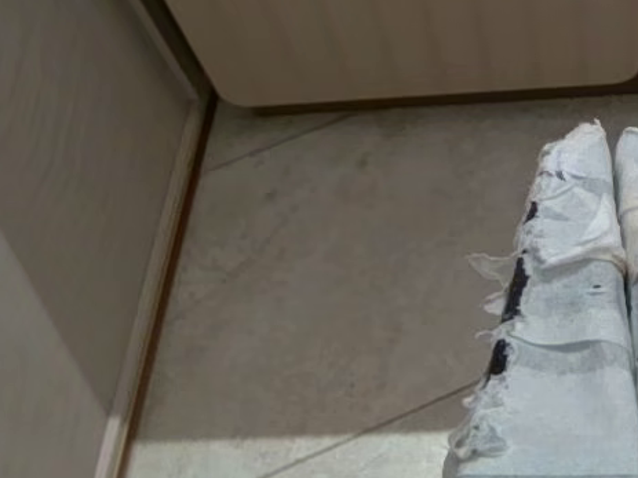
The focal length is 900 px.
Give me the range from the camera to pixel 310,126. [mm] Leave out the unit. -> 979
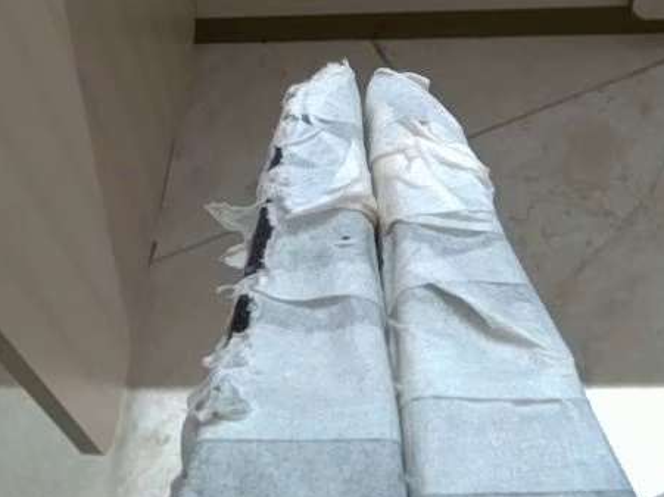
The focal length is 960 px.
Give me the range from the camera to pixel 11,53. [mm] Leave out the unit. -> 459
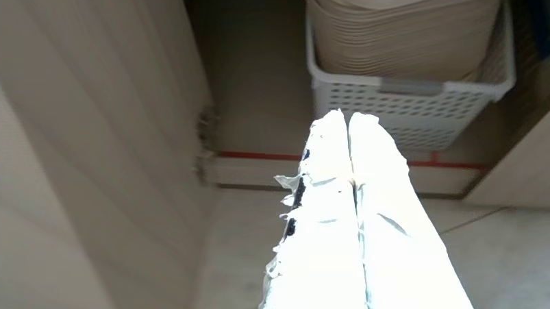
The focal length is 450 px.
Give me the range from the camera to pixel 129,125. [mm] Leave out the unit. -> 397
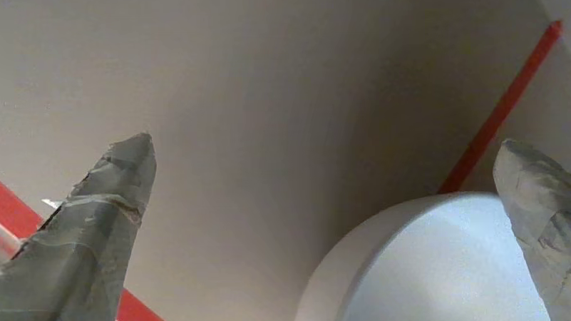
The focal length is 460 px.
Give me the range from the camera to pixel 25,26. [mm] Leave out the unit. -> 150
